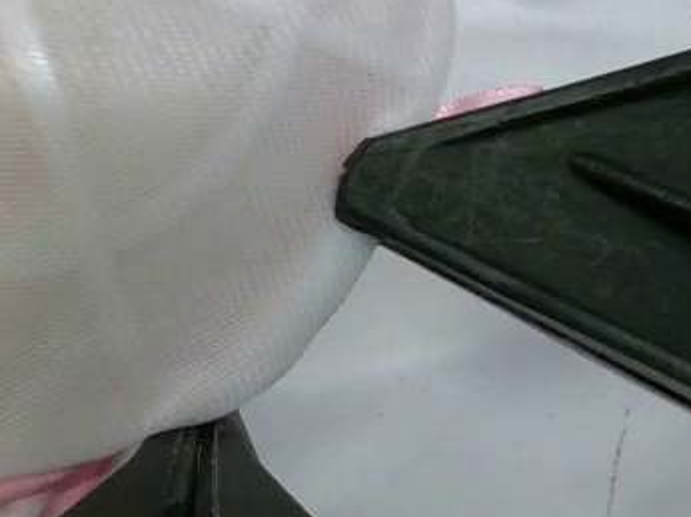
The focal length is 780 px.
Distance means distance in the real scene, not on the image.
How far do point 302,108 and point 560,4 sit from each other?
0.38m

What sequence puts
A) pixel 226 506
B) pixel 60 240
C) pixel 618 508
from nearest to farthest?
pixel 226 506 < pixel 60 240 < pixel 618 508

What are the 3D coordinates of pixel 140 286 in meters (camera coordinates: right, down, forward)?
(-0.034, 0.005, 0.126)

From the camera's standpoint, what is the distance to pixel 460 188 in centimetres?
12.7

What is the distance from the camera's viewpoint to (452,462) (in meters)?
0.32

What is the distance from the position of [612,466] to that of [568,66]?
0.22 meters

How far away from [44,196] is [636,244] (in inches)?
3.58

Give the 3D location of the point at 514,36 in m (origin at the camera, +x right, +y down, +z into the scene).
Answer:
(0.088, -0.117, 0.440)

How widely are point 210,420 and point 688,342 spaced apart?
0.07 meters

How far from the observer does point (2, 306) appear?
0.12 meters

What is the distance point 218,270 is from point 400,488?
0.623ft

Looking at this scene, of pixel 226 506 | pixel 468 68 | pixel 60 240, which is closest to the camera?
pixel 226 506

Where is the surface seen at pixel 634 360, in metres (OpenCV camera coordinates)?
(0.043, 0.015, 0.122)

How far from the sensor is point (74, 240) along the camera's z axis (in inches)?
4.68

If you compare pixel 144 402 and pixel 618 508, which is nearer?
pixel 144 402

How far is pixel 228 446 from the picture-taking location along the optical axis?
11.2 cm

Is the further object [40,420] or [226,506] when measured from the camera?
[40,420]

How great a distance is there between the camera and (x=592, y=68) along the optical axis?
0.48m

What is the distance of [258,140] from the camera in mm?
133

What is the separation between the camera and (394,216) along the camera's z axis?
0.13m

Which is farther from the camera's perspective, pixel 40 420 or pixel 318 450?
pixel 318 450

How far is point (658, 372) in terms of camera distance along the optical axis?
0.395ft
